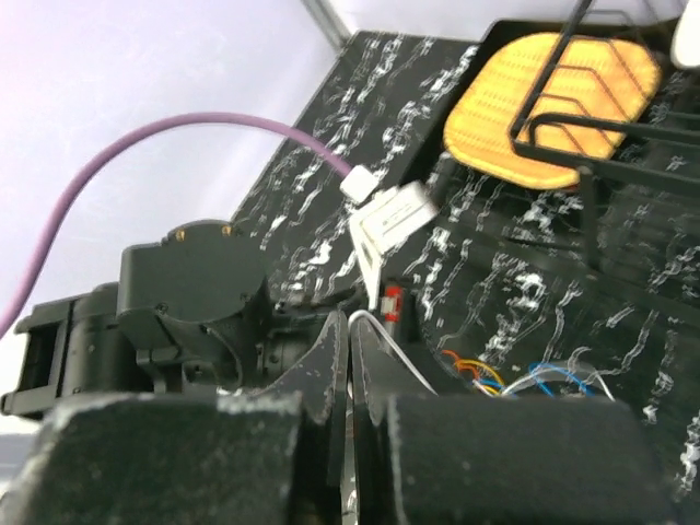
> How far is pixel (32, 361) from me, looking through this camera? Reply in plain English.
Somewhere near 23.5 centimetres.
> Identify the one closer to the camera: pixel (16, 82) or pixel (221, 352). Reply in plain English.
Pixel (221, 352) is closer.
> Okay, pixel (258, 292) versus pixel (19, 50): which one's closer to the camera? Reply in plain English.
That's pixel (258, 292).
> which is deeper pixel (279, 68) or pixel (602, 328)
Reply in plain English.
It's pixel (279, 68).
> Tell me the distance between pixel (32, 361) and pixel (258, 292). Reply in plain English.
Close to 14.7 centimetres.
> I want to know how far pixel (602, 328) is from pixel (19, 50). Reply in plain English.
About 77.3 centimetres apart.
